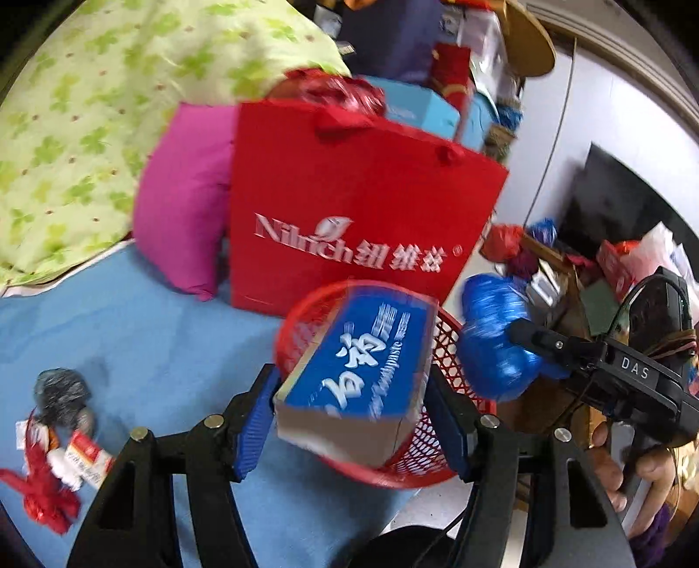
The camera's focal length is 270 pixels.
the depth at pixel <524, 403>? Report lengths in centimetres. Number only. 81.0
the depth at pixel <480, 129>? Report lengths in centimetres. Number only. 82.6
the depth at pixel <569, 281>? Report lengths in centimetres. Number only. 88.1
